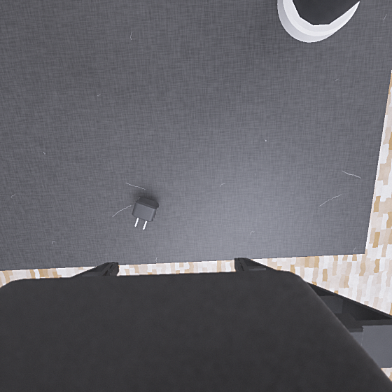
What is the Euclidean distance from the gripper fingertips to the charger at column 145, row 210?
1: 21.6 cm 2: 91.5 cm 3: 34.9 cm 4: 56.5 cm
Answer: 1
